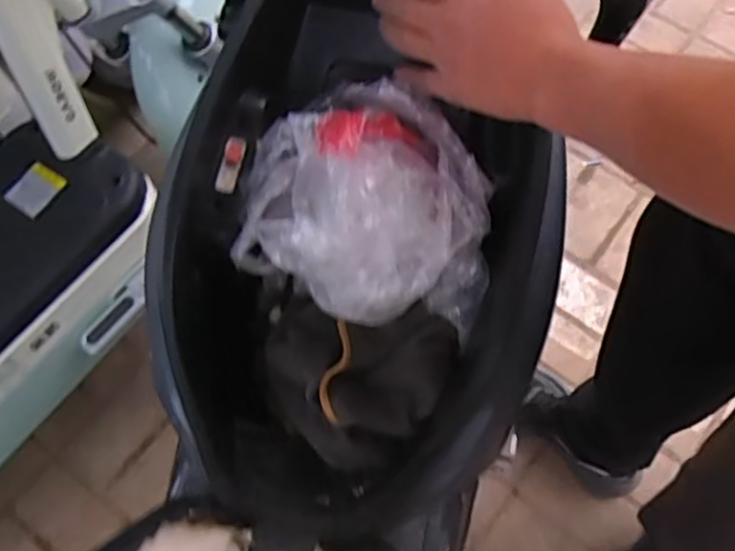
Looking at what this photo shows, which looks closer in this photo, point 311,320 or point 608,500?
point 311,320

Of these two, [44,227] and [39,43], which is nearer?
[39,43]

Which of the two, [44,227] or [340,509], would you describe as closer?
[340,509]

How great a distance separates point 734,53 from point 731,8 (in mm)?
99

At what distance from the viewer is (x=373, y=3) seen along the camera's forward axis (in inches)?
19.57

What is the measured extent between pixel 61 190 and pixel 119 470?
1.452 feet

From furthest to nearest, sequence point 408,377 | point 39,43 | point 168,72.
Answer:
point 168,72
point 39,43
point 408,377

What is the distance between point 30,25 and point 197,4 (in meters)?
0.28

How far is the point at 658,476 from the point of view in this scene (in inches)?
40.58

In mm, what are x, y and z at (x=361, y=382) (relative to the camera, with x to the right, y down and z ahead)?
(-5, 81, 522)

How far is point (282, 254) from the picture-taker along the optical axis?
46.9cm

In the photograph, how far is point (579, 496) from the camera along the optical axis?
1.03 meters

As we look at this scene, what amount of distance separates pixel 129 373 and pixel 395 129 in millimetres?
754

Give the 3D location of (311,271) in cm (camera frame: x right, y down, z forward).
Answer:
(-3.8, -0.3, 46.4)

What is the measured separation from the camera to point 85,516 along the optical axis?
3.375 feet

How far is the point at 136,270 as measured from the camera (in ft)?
2.95

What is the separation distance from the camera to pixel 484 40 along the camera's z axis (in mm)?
429

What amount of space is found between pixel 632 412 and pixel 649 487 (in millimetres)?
195

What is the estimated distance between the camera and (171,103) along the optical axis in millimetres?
991

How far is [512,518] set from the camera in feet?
3.37

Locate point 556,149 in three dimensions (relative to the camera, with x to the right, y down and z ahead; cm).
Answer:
(12.6, -8.4, 45.7)

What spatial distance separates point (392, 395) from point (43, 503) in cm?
76.2

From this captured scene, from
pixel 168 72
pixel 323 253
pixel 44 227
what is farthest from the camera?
pixel 168 72
